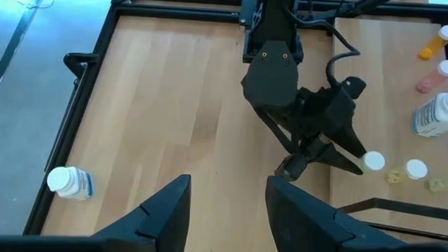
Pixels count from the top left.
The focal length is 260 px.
Question: Would the small medicine bottle at (x=412, y=171) be cut away before the middle if you cropped the photo bit by bit from its left side?
A: yes
B: no
Answer: B: no

Question: If this photo were flipped left-to-right, would the small medicine bottle at (x=412, y=171) appear to the left or right of the small white-capped bottle at (x=69, y=181)?
A: left
B: right
Answer: A: left

